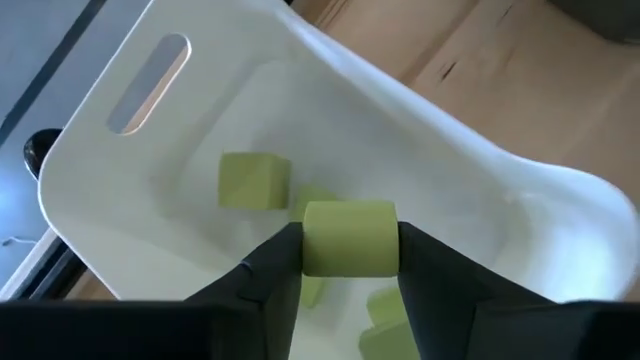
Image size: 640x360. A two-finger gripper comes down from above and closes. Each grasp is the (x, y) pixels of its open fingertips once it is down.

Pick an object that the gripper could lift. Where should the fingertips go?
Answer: [[209, 174], [318, 196]]

